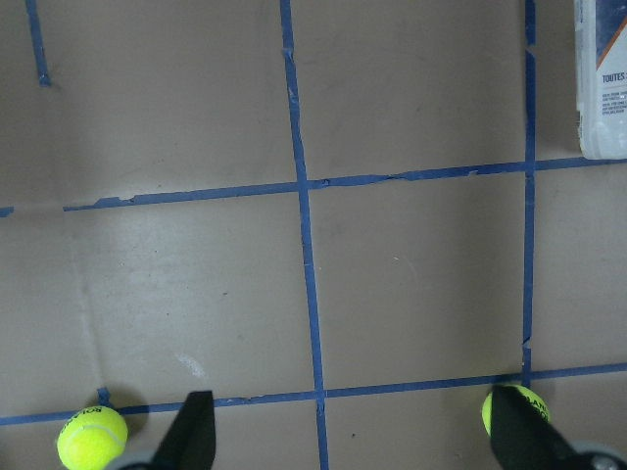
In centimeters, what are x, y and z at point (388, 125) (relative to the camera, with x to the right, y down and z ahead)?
(7.0, -10.8, 46.0)

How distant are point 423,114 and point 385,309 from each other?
0.212 meters

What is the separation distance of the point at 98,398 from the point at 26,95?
0.334m

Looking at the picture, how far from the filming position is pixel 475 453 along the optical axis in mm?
537

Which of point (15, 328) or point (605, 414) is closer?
point (15, 328)

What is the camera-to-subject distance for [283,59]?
445 millimetres

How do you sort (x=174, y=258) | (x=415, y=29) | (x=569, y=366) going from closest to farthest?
1. (x=415, y=29)
2. (x=174, y=258)
3. (x=569, y=366)

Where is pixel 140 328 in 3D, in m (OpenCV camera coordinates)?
(-0.197, 0.106, 0.498)

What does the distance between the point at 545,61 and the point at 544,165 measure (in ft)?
0.342

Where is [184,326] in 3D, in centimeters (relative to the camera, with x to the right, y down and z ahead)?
(-14.8, 10.4, 49.8)

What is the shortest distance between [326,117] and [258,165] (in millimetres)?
86

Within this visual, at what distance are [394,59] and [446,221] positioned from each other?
17.4 centimetres

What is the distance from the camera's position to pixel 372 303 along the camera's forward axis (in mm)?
497

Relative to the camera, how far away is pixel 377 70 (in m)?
0.449

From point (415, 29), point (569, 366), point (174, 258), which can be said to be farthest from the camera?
point (569, 366)

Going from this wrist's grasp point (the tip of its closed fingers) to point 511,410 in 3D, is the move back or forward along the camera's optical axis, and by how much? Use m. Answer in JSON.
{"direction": "back", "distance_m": 0.030}

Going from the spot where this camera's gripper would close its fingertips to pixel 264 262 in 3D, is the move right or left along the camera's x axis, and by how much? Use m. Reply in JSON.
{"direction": "left", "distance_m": 0.070}

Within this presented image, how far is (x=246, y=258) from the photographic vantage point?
48.5 cm

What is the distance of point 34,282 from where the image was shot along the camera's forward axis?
48.6 centimetres

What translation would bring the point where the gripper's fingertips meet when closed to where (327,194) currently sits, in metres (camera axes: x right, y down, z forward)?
(-0.002, -0.099, 0.313)

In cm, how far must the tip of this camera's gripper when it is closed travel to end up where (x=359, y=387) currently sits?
37.8

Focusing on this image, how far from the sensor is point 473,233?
1.587 ft

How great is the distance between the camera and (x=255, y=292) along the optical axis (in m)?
0.492

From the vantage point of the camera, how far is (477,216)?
1.575 feet

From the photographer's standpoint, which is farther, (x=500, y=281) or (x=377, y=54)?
(x=500, y=281)

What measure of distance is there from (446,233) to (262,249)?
0.197 meters
